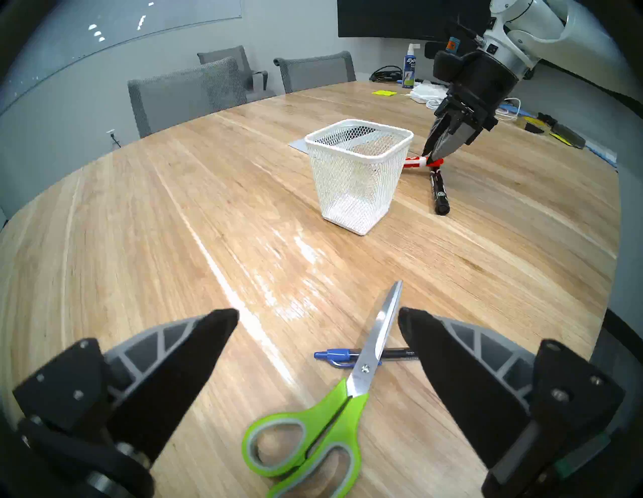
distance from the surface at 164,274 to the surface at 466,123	17.6 in
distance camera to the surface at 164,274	10.9 in
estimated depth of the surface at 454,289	9.6 in
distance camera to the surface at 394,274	10.3 in
